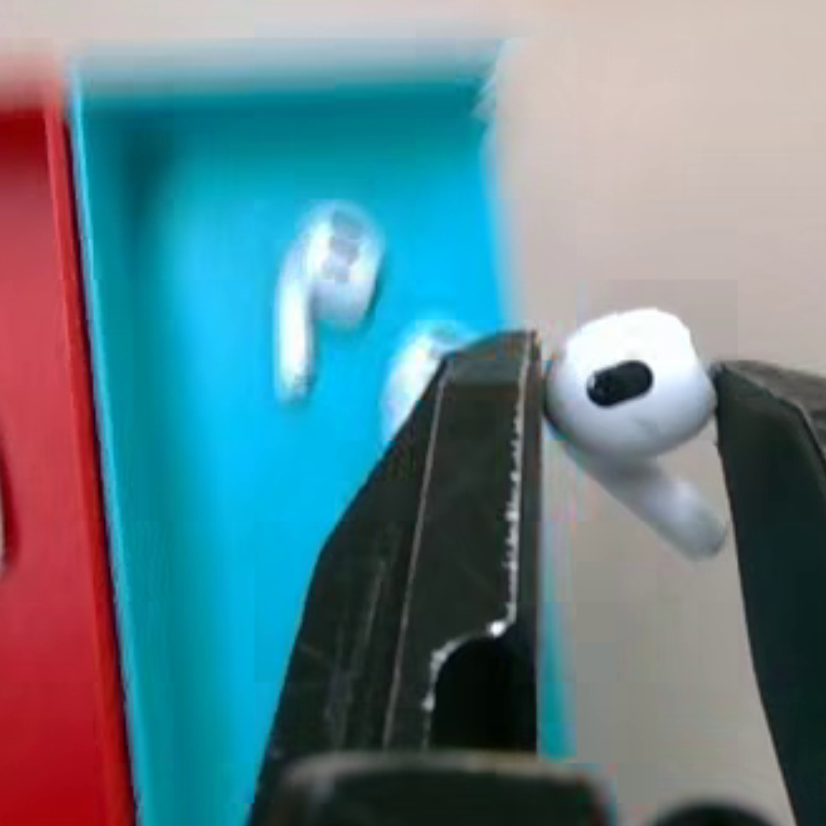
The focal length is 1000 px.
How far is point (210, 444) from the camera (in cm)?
17.1
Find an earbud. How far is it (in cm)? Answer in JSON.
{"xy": [628, 399], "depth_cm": 9.8}
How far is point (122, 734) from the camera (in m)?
0.147
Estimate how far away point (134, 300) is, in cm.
16.6
